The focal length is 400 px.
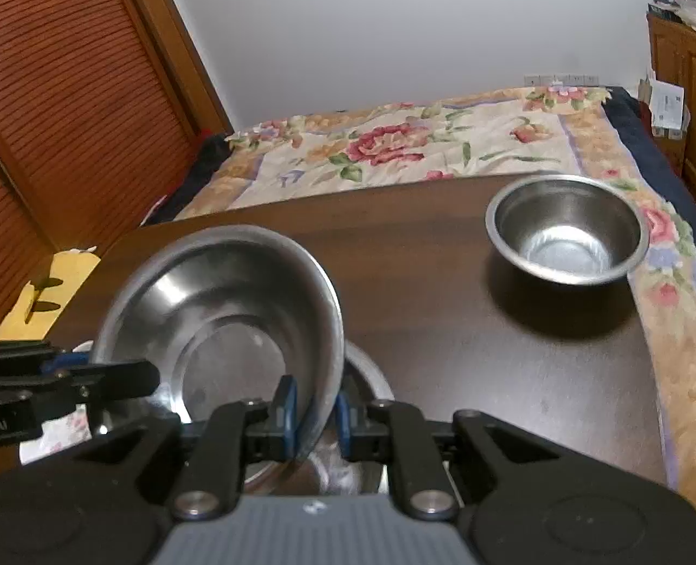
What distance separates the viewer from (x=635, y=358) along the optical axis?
0.212 metres

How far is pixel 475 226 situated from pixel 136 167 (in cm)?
116.6

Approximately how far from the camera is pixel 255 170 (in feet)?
4.161

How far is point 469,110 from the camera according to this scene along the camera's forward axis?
121.1 cm

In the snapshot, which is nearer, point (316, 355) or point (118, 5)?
point (316, 355)

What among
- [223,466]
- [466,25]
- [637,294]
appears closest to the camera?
[223,466]

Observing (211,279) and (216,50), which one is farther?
(216,50)

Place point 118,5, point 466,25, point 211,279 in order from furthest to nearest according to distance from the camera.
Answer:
point 466,25 → point 118,5 → point 211,279

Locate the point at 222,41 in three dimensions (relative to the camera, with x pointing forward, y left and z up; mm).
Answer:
(1988, 715, 1441)

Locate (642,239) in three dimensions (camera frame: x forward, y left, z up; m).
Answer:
(0.225, -0.208, 0.031)

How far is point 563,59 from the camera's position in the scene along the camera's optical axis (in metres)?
1.617

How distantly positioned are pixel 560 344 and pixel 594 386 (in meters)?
0.040

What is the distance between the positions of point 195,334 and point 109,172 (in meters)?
1.119

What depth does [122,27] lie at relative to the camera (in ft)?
3.288

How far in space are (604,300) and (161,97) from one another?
1.459m

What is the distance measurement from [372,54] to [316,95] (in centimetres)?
42.2

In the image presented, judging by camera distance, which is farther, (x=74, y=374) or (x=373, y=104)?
(x=373, y=104)

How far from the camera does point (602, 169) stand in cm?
80.1

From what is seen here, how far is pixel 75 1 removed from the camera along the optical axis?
796 millimetres

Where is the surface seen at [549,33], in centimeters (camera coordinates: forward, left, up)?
(154.5, -104.0, 124.9)

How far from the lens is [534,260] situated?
0.301 metres

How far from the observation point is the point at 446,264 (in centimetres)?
33.0

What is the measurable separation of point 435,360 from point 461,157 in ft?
2.851
